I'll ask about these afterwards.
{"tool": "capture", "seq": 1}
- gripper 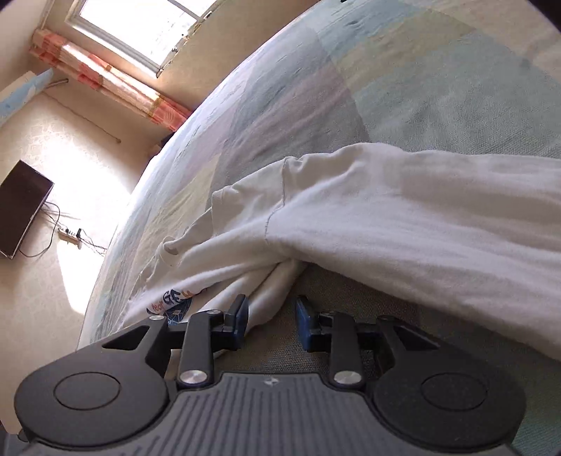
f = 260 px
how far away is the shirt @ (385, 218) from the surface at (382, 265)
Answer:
about 2.8 centimetres
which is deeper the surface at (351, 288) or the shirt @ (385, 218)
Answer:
the surface at (351, 288)
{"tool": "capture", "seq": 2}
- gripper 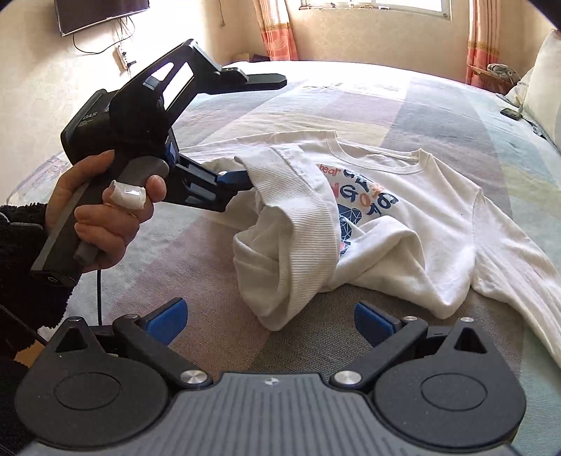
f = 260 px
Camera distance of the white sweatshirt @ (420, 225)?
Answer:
about 25.4 centimetres
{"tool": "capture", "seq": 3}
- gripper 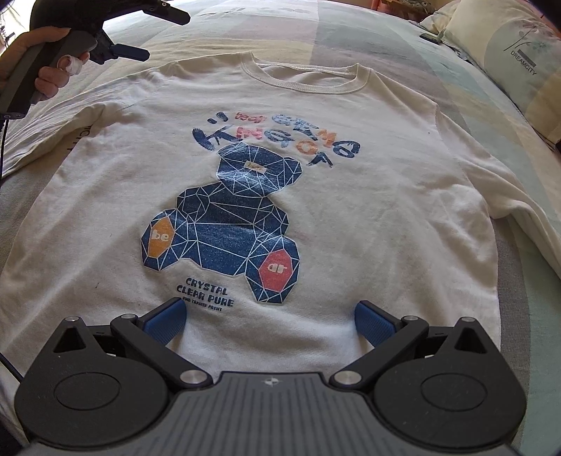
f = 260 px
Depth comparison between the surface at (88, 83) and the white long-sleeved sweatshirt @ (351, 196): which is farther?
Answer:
the surface at (88, 83)
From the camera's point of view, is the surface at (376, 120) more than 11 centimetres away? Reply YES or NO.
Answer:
YES
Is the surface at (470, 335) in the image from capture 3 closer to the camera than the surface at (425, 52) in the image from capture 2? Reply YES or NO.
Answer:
YES
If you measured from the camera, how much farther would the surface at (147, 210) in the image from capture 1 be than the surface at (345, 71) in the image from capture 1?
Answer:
about 46.6 centimetres
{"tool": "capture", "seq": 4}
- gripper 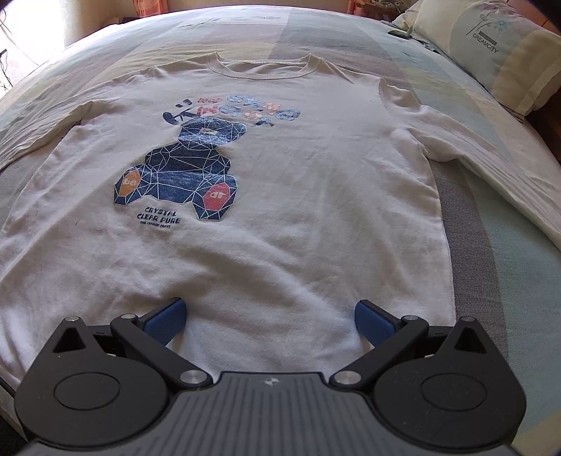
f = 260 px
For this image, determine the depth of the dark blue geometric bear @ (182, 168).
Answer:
about 20.2 centimetres
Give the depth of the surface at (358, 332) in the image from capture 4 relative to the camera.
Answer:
about 13.4 centimetres
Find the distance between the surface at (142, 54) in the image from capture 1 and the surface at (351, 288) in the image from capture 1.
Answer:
about 283.7 centimetres
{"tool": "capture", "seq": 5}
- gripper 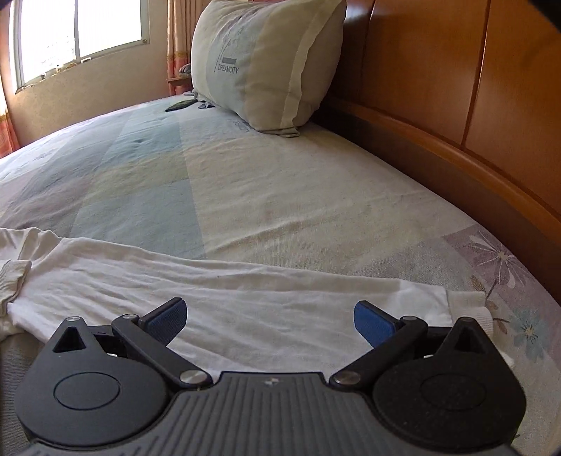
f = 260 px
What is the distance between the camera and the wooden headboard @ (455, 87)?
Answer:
about 25.3 centimetres
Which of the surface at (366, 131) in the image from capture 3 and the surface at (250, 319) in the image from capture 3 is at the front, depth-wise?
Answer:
the surface at (250, 319) in the image from capture 3
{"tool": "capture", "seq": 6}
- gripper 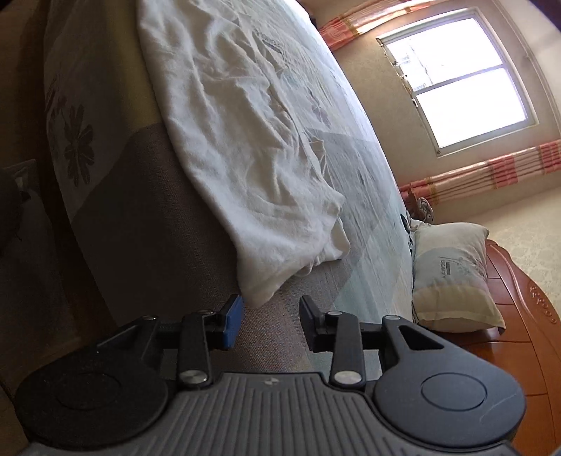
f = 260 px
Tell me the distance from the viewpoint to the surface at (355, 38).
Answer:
about 202.9 centimetres
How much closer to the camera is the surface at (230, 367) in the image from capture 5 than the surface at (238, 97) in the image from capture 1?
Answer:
44.7 centimetres
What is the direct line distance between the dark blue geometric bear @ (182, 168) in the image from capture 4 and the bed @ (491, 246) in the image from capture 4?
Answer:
about 27.8 centimetres
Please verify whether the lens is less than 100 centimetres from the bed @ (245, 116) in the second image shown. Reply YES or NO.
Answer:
YES
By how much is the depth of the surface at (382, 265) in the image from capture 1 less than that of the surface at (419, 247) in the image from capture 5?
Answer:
12.6 centimetres
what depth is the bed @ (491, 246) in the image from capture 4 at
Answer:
about 17.2 centimetres
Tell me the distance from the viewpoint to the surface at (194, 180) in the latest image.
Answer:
about 18.4 centimetres
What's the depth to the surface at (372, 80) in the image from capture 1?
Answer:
about 22.0 centimetres
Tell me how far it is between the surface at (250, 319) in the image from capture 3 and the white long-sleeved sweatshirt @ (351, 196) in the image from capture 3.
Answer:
about 11.1 centimetres
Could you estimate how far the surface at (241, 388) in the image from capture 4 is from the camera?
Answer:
about 5.2 centimetres
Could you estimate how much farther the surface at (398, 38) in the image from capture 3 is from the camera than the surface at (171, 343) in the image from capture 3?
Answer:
about 35.0 centimetres
